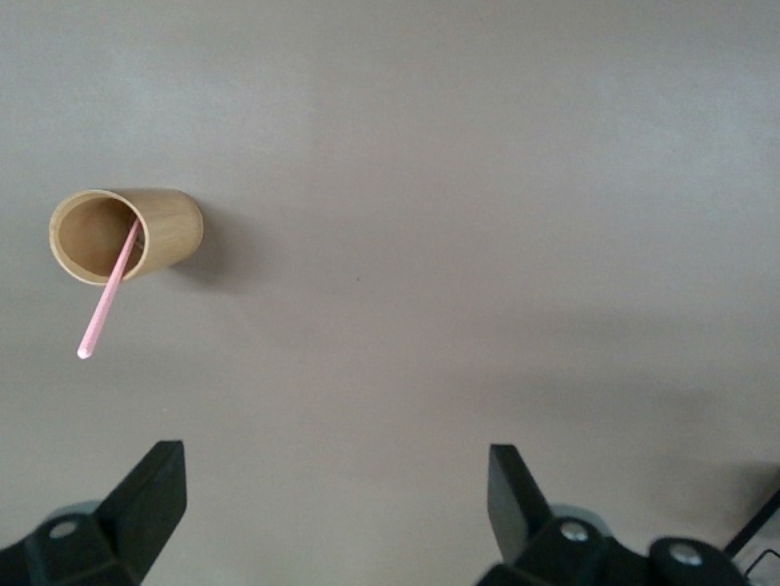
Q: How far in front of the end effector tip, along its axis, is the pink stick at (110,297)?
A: 9.4 inches
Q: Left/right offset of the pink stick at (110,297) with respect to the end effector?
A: Left by 7.6 inches
